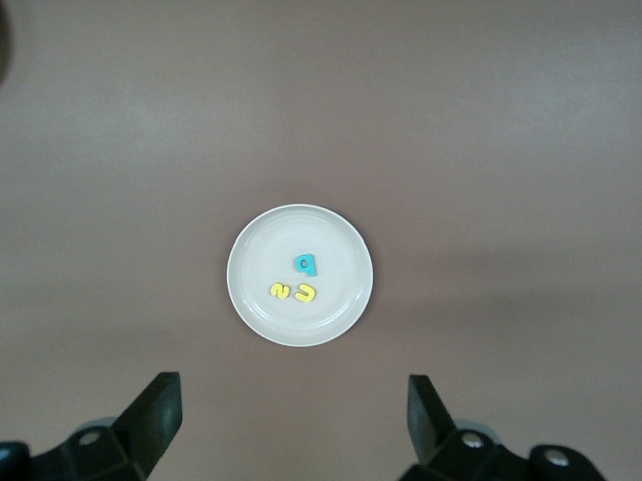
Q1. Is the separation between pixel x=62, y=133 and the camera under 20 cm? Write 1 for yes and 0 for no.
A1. 0

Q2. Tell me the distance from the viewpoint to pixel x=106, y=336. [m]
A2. Roughly 0.565 m.

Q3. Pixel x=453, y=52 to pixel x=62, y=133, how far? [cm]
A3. 53.1 cm

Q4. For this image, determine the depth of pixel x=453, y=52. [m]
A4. Its depth is about 0.500 m.

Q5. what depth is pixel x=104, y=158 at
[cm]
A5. Depth: 52.4 cm.

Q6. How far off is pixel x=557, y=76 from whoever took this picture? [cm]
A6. Pixel x=557, y=76 sits about 50.4 cm away.

